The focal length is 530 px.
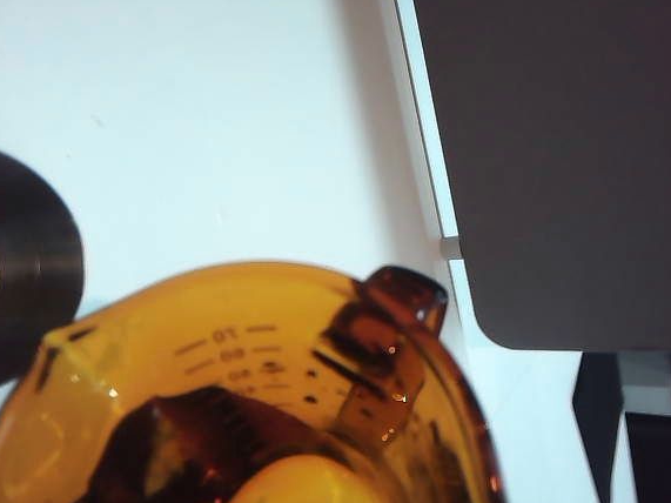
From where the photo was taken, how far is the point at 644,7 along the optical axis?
0.373 meters

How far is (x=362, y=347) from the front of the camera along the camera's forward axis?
78 mm

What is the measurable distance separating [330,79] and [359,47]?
0.057 m

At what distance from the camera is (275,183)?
0.340 m

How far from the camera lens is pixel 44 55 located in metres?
0.228

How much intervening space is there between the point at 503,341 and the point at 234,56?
0.355m

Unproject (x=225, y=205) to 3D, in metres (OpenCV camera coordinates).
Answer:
(-0.063, -0.026, 0.303)

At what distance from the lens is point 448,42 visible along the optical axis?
466 mm

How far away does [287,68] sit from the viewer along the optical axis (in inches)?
14.18

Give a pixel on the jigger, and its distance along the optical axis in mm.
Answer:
[2,270], 95 mm

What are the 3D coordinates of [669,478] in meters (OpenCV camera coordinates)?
(0.972, 0.663, 1.565)

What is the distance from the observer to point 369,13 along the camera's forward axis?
456 mm

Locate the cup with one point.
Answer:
[243, 403]

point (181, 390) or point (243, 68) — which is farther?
point (243, 68)

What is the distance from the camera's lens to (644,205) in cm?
40.8

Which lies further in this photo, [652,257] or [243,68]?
[652,257]

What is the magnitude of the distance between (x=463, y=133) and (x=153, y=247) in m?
0.316

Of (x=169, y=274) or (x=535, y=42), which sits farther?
(x=535, y=42)

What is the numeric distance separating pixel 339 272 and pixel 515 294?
0.195 meters
